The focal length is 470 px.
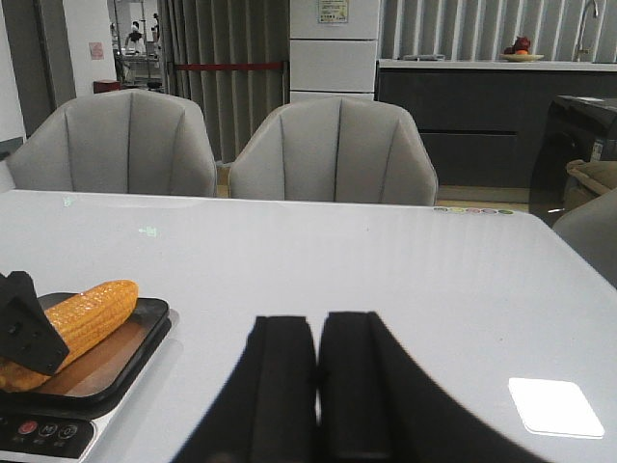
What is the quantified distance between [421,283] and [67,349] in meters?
0.40

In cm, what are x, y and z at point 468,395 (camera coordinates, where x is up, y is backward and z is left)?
(-14.7, -40.1, -13.6)

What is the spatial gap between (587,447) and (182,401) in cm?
31.0

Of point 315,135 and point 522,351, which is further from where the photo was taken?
point 315,135

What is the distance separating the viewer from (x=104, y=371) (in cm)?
36.6

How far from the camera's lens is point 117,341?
1.320 ft

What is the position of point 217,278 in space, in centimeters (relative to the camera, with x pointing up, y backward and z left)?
(-7.3, -60.0, 11.2)

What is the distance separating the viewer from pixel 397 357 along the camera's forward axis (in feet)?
0.32

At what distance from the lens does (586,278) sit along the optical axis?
60.5 cm

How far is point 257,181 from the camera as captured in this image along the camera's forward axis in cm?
112.0

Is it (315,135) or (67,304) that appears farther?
(315,135)

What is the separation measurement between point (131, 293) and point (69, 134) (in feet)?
2.93

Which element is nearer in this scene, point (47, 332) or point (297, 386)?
point (297, 386)

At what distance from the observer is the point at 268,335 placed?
109 mm

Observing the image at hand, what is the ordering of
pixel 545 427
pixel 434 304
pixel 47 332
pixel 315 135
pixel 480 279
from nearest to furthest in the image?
1. pixel 47 332
2. pixel 545 427
3. pixel 434 304
4. pixel 480 279
5. pixel 315 135

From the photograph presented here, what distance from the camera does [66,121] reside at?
116.5cm

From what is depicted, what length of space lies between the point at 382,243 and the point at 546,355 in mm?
292

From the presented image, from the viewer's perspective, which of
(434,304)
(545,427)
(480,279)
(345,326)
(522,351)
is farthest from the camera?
(480,279)

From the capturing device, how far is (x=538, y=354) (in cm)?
45.7

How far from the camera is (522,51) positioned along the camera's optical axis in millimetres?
3019

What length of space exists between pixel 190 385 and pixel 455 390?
227 mm

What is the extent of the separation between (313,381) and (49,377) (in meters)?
0.34

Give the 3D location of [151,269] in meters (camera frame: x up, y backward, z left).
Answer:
(-0.064, -0.622, 0.201)
